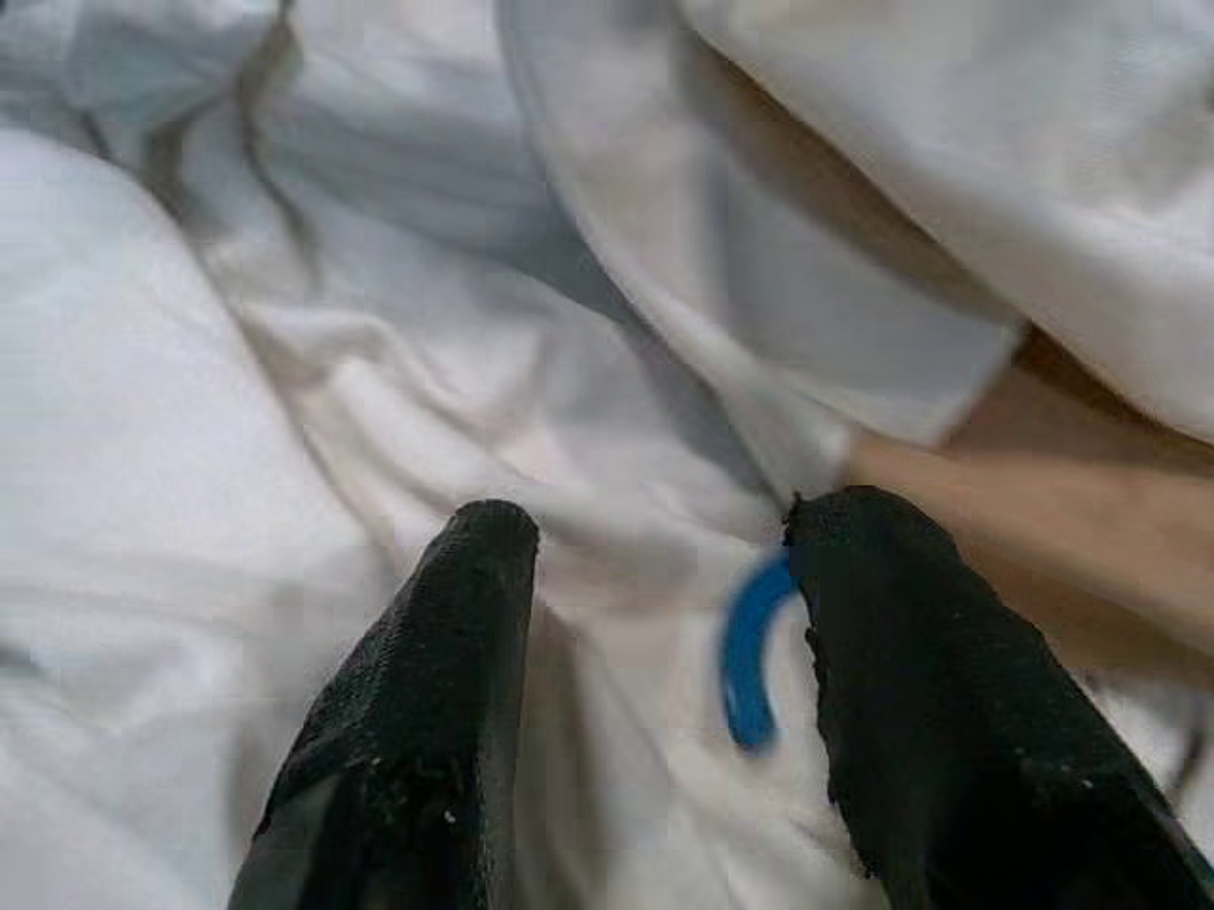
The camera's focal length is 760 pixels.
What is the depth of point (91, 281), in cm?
12.4
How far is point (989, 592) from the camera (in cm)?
7.5
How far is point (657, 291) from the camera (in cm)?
10.4
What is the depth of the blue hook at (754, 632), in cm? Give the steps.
True size ≈ 2.5 cm
Edge pixels: (740, 748), (763, 559)
Size in pixels = √((763 − 740)² + (748 − 559)²) = 190 px
Distance = focal length × true size / size in pixels = 760 × 2.5 / 190 = 10.0 cm
